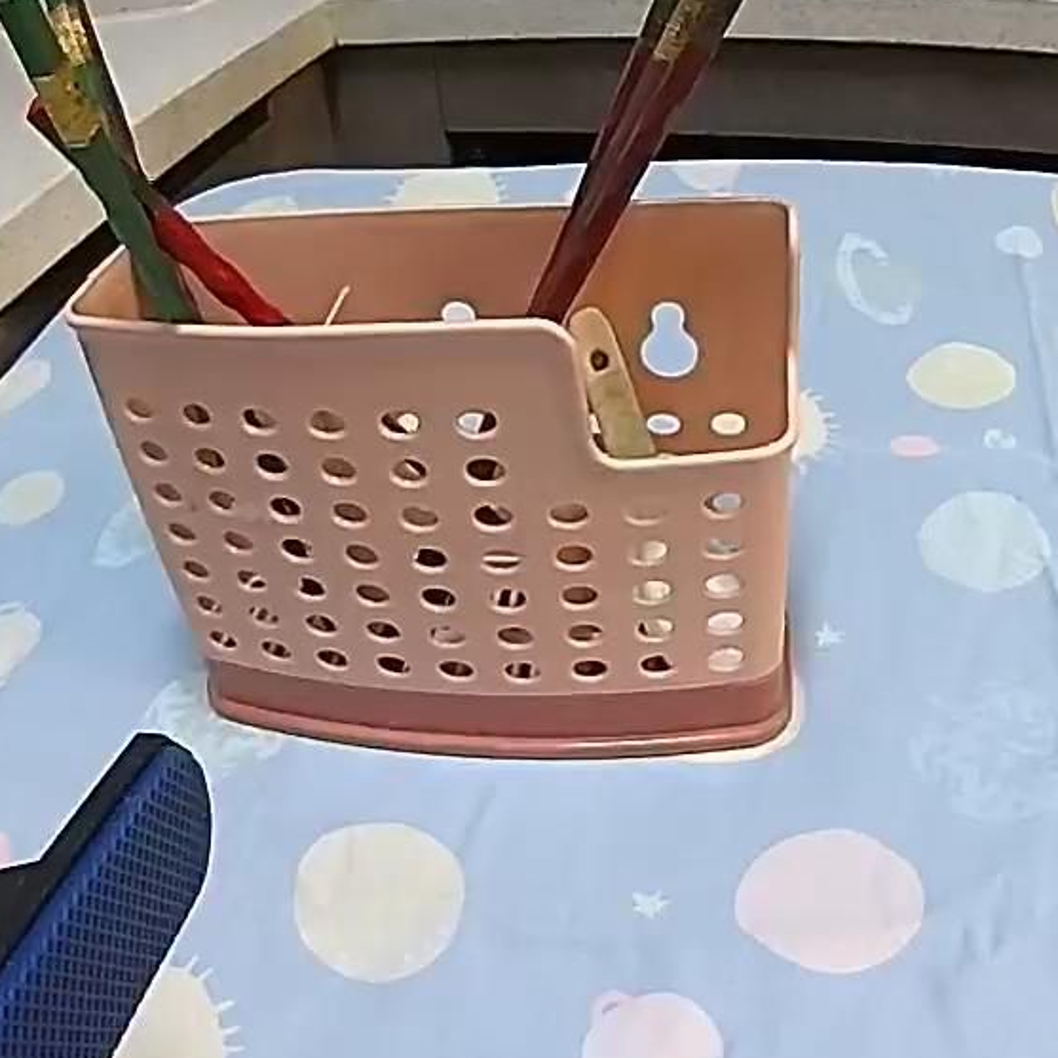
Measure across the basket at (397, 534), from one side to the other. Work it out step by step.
True size: about 15.7 cm
Edge pixels: (429, 209), (448, 750)
Size in the image = sqrt((448 - 429)^2 + (750 - 209)^2) = 541 px
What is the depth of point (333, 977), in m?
0.274
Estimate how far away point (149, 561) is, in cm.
40.6
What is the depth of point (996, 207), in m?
0.575
